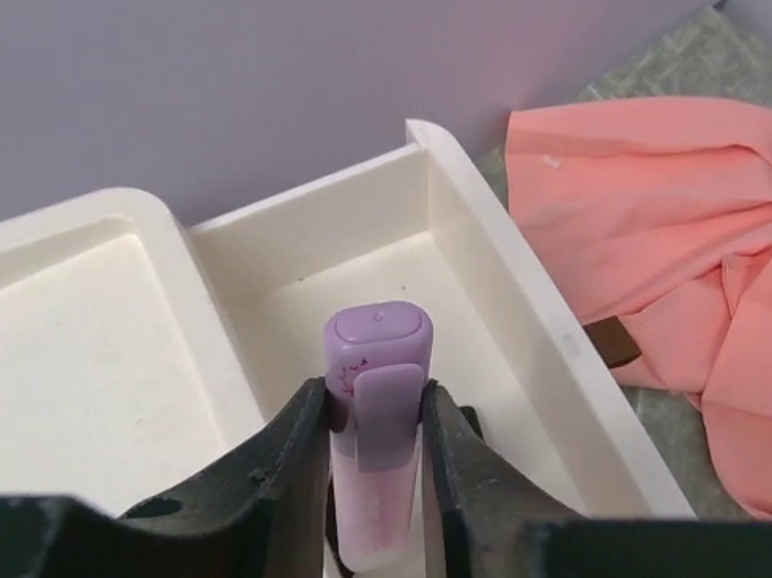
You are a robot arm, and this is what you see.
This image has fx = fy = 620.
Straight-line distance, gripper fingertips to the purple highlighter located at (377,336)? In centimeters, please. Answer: Approximately 2.4 centimeters.
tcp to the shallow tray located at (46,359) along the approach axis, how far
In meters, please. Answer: 0.056 meters.
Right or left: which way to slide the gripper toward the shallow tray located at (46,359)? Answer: It's left for the shallow tray located at (46,359).
